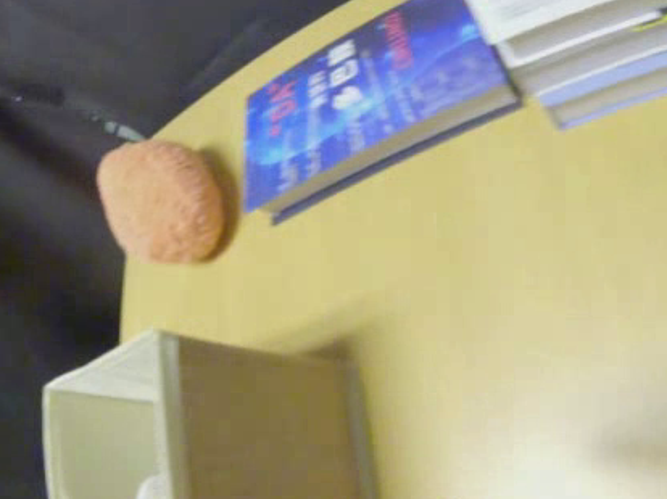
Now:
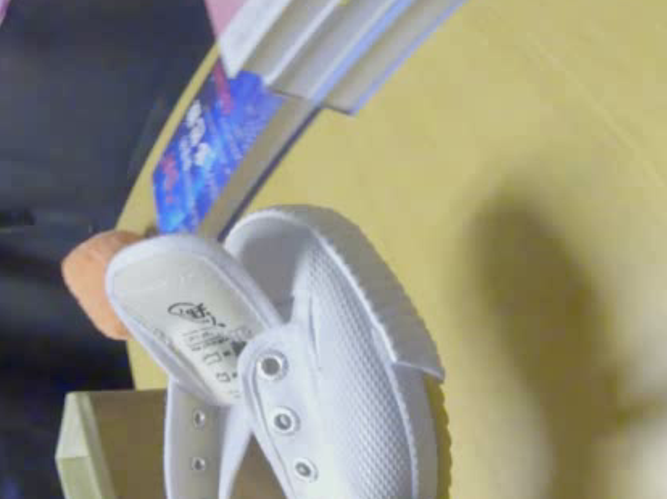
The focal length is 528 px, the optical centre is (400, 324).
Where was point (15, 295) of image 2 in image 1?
[15, 175]
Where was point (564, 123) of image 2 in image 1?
out of view
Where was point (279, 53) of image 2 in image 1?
[542, 44]
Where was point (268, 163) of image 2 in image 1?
[435, 134]
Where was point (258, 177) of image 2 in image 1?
[415, 144]
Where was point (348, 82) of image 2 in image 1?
[587, 98]
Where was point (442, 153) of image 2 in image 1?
[658, 207]
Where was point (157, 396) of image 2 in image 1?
[250, 362]
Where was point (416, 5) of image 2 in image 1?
out of view
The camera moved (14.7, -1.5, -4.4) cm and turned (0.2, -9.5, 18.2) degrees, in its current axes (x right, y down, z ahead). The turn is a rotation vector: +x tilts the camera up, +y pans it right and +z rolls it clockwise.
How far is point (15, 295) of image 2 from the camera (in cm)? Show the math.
Match in image 1: (15, 175)
Lens distortion: too large to triangulate
Depth by eye: about 74.2 cm
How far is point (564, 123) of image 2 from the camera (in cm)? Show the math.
Match in image 1: out of view, so can't triangulate
Depth by eye: about 25.3 cm
